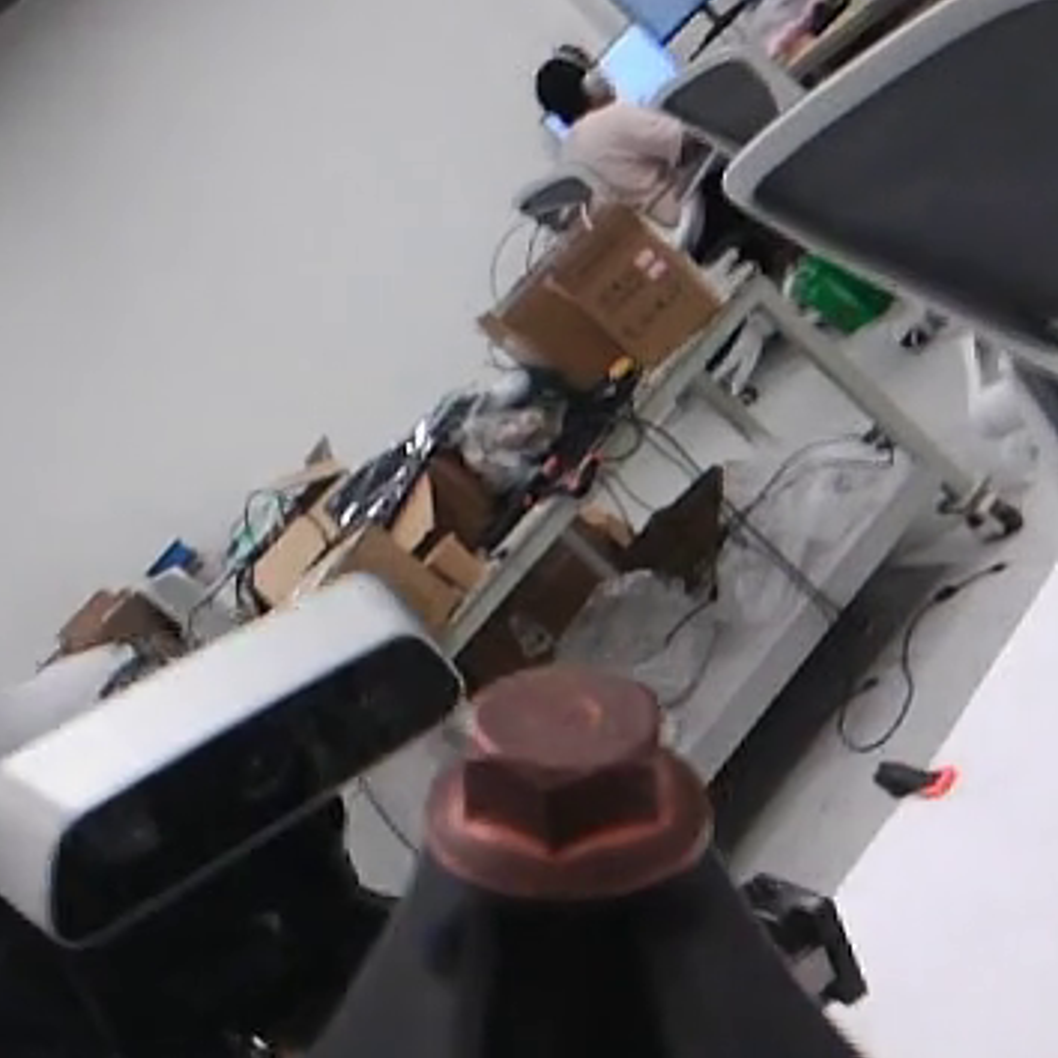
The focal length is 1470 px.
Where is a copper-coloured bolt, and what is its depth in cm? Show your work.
Location: (569, 802)
Endpoints: (437, 783), (700, 783)
Span in pixels = 700 - 437 = 263 px
True span ~ 1.8 cm
Distance from the camera = focal length * true span / span in pixels = 1470 * 1.8 / 263 = 10.1 cm
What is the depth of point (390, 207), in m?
4.510
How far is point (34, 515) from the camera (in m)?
4.173
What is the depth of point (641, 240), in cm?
239.4
